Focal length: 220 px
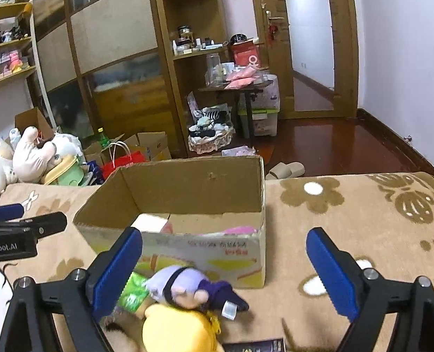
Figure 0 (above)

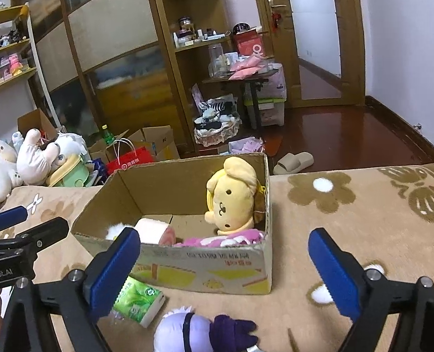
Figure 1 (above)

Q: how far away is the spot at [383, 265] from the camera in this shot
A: 19.3 centimetres
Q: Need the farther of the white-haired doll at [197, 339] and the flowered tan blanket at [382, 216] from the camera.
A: The flowered tan blanket
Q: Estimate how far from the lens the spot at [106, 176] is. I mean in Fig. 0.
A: 93.8 centimetres
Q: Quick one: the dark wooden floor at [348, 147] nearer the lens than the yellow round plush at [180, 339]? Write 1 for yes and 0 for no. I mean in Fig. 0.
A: 0
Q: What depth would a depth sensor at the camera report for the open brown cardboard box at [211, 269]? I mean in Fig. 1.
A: 20.0 centimetres
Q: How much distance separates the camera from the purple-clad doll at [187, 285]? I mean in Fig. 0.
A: 18.8 centimetres
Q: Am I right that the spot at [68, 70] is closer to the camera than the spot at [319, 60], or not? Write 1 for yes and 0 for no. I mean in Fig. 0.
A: 1
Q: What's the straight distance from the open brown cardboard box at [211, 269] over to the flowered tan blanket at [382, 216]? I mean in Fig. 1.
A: 26.1 centimetres
